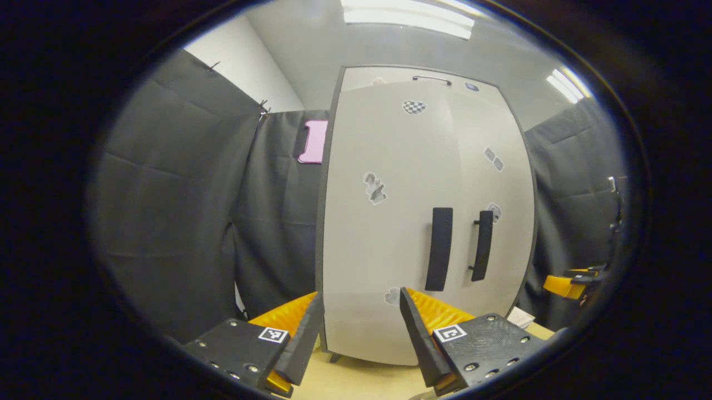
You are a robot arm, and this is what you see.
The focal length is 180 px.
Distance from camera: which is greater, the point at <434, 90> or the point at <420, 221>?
I'd go with the point at <434, 90>.

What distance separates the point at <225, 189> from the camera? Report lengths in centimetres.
The point at <225, 189> sits about 79.9 cm away.

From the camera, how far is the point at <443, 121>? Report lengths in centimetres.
It's 34.3 cm away.

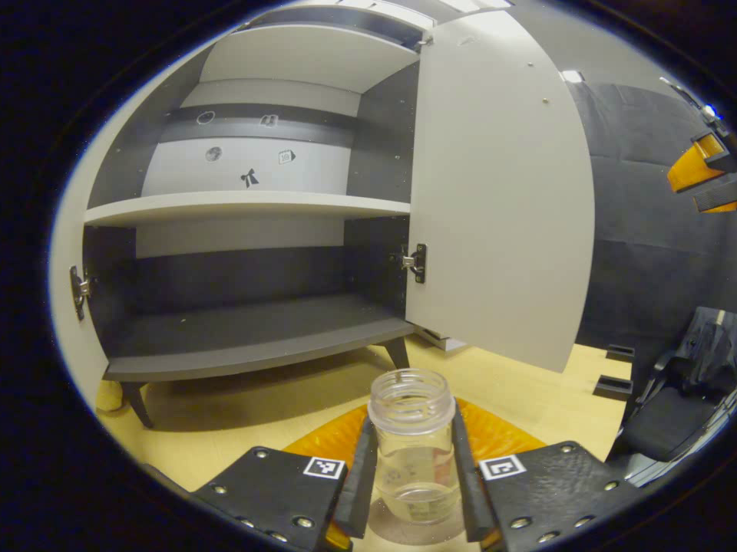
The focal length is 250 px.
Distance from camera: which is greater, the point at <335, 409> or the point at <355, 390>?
I'd go with the point at <355, 390>.

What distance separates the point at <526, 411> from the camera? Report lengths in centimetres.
The point at <526, 411> sits about 30.5 cm away.

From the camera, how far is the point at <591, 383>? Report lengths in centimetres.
It's 31.1 cm away.

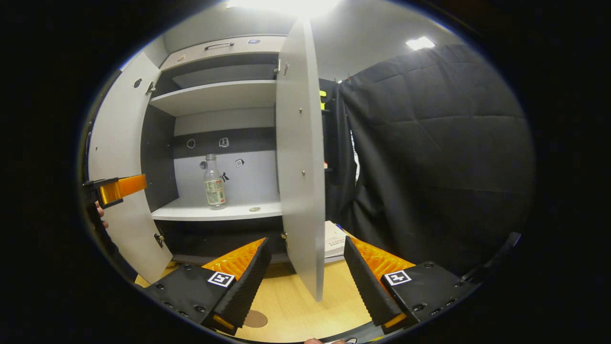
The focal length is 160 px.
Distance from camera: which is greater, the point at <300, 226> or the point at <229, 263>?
I'd go with the point at <300, 226>.

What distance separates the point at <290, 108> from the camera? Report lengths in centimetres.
The point at <290, 108> sits about 24.7 cm away.

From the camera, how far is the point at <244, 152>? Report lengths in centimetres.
It's 55.8 cm away.

